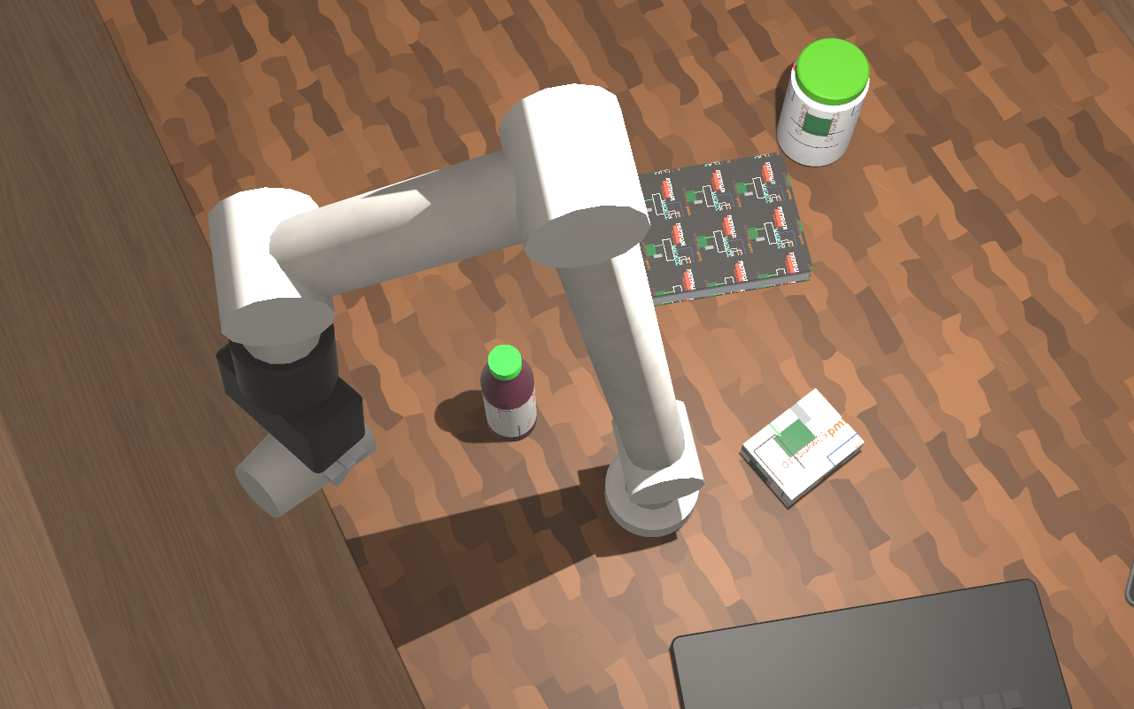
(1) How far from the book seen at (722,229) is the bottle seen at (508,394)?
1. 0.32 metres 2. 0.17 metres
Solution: 1
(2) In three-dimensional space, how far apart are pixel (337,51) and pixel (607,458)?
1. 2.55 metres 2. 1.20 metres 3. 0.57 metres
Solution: 3
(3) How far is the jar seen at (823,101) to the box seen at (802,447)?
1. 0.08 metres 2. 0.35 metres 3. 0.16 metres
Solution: 2
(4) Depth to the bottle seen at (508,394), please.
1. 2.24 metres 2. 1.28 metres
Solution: 2
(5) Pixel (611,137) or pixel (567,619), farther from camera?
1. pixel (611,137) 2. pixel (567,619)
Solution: 2
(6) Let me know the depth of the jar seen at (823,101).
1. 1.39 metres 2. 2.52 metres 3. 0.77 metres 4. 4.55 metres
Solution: 1
